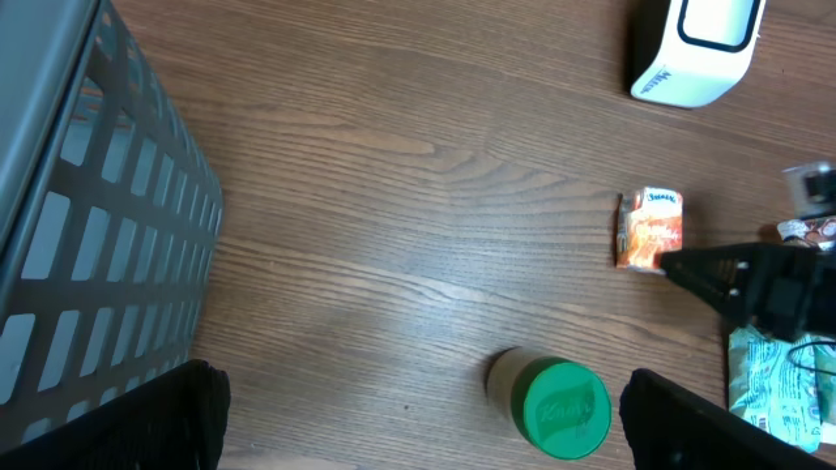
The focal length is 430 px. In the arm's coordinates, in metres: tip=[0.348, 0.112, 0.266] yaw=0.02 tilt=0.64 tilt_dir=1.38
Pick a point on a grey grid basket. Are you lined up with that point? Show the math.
Grey grid basket: pixel (111, 203)
Going straight down, the gripper lands at: (370, 327)
Offset right in the picture: about -0.103 m
Offset up in the picture: about 0.054 m
Picture right, in the arm's axes = (cos(yaw), sin(yaw)) = (cos(0.02), sin(0.02)) = (1.000, 0.020)
Picture up, in the arm's axes = (-sin(yaw), cos(yaw)) = (-0.020, 1.000)
Move = offset right * picture right + offset up * picture up = -0.103 * (1.000, 0.020) + 0.054 * (-0.020, 1.000) = (-0.104, 0.052) m
Goal = tip + move = (0.348, 0.112) + (-0.104, 0.052) = (0.244, 0.164) m
Length of the move = sqrt((-0.104)^2 + 0.052^2) = 0.116 m
Lined up (within 0.02 m)? 0.116 >= 0.02, so no
